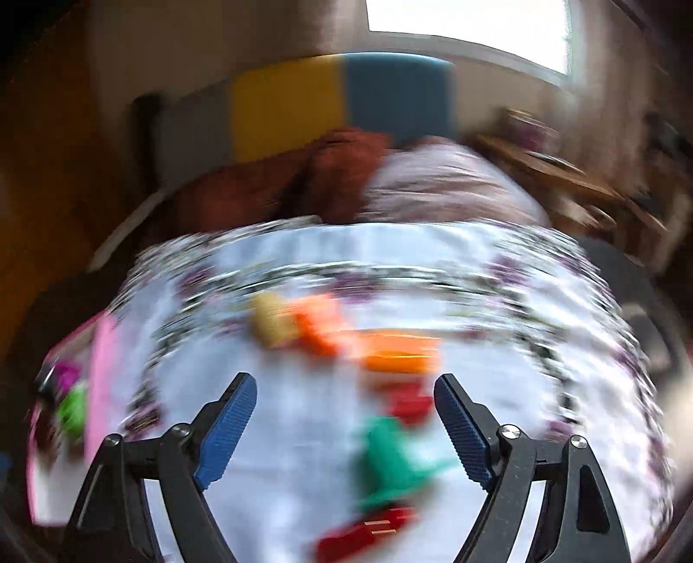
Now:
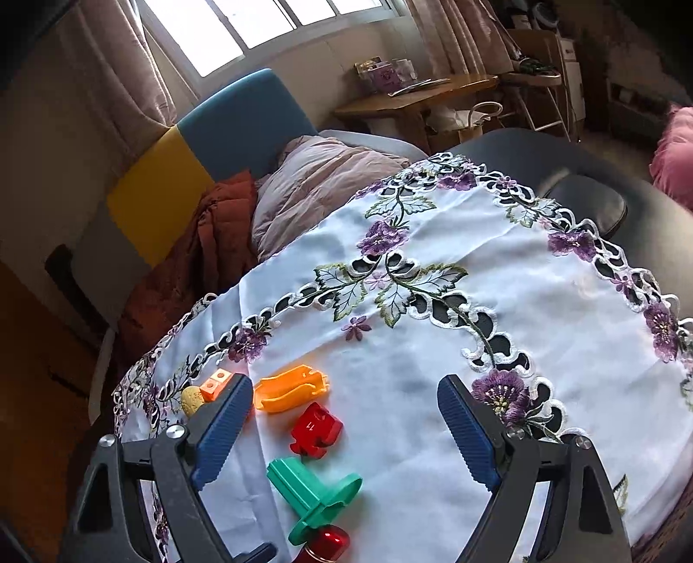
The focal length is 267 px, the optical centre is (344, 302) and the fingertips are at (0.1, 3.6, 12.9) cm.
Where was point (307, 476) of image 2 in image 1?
[401, 447]
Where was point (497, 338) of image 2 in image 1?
[571, 398]
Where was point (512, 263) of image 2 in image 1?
[592, 352]
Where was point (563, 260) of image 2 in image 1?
[621, 372]
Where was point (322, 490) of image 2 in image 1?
[413, 466]
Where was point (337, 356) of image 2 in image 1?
[446, 346]
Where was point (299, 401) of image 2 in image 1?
[403, 368]
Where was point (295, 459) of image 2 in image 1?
[392, 426]
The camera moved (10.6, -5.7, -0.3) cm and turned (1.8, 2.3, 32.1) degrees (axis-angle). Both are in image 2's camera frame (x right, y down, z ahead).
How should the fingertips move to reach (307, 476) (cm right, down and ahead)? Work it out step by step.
In image 1: (401, 447)
Lens distortion: too large to triangulate
Depth: about 16.0 cm
Right of the camera: about -2.7 cm
Down from the camera: about 12.4 cm
Offset = (right, down, depth) - fingertips = (-2.7, 12.4, 16.0) - (0.1, 3.6, 12.9) = (-2.8, 8.8, 3.1) cm
Between the fingers? no
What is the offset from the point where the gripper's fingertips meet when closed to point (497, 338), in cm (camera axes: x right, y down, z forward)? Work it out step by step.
In image 1: (571, 398)
Lens distortion: too large to triangulate
Depth: about 18.7 cm
Right of the camera: about 12.2 cm
Down from the camera: about 2.8 cm
Offset = (right, down, depth) - fingertips = (12.2, 2.8, 18.7) - (0.1, 3.6, 12.9) = (12.1, -0.8, 5.8) cm
Between the fingers? no
